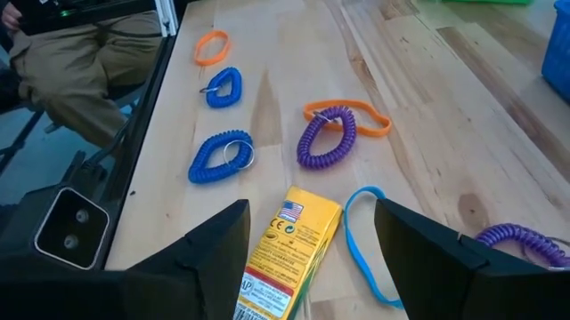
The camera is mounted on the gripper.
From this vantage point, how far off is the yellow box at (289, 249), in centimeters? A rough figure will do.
17 cm
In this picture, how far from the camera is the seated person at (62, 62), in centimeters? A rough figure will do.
80 cm
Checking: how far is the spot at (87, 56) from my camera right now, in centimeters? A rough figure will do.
84 cm
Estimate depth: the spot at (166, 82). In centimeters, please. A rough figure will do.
33 cm
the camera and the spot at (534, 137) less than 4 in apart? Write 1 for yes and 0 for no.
0
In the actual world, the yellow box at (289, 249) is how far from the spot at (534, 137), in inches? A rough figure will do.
8 in
